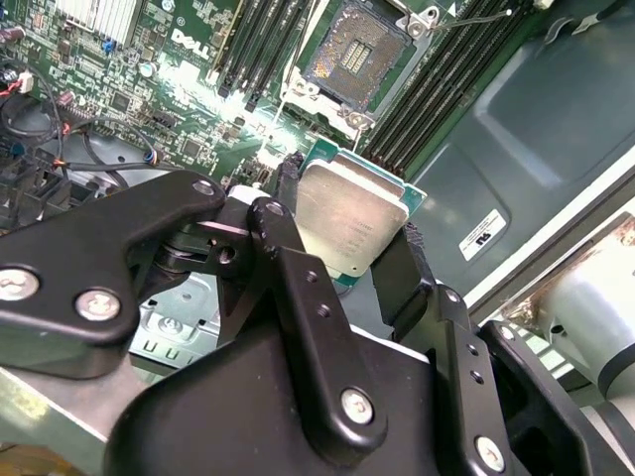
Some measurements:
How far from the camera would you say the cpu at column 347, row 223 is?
5.8in
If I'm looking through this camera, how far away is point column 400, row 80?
10.8in
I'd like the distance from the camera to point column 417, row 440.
2.8in
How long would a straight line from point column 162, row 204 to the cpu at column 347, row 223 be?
2.9in
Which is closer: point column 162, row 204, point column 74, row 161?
Point column 162, row 204
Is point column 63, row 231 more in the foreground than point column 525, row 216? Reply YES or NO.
YES
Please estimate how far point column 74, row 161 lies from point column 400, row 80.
10.0in
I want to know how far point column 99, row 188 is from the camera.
11.9in
